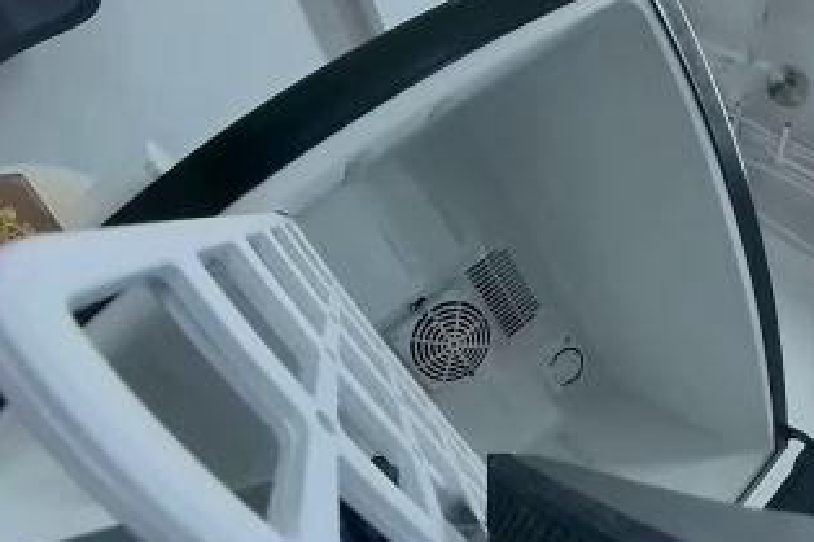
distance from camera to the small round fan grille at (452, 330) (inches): 14.1
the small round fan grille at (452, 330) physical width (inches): 3.0
